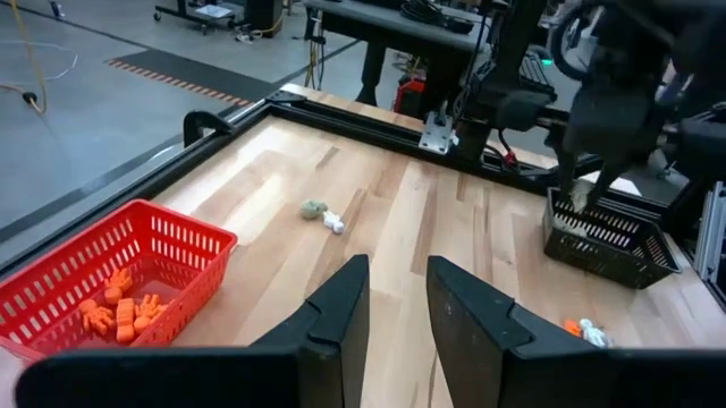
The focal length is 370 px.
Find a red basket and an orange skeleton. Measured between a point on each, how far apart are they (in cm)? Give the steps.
Red basket: pixel (172, 249), depth ≈ 35.6 cm
Orange skeleton: pixel (96, 315), depth ≈ 29.2 cm
Gap across the image ≈ 5.3 cm
Depth gap = 35.6 − 29.2 = 6.4 cm
Total distance = √(gap across the image² + depth gap²) = √(5.3² + 6.4²) = 8.3 cm
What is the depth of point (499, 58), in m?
0.534
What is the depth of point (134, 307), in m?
0.303
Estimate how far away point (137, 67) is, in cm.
282.4
